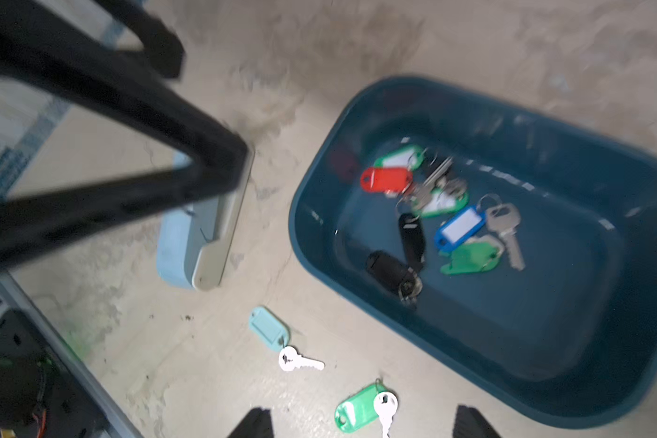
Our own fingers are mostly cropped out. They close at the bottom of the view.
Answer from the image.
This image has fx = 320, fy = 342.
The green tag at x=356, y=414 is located 18 cm from the end effector's fingertips.
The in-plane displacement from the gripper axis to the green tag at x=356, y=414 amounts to 1 cm left and 14 cm down.
